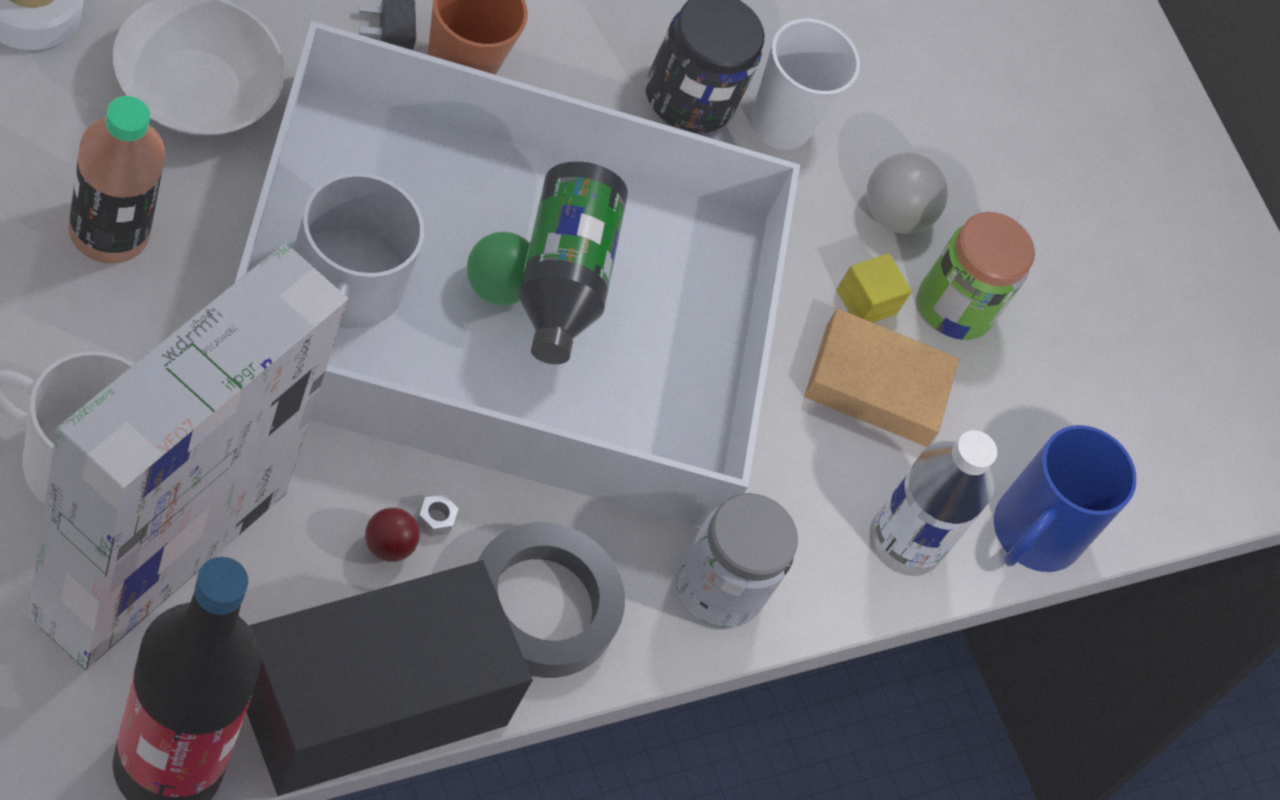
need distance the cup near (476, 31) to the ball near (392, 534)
0.47 meters
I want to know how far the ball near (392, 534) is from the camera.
1.94 meters
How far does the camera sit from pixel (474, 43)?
2.11 meters
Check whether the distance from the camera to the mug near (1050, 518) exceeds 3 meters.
No
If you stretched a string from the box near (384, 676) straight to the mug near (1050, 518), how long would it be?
0.53 meters
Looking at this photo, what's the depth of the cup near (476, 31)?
2.19 meters
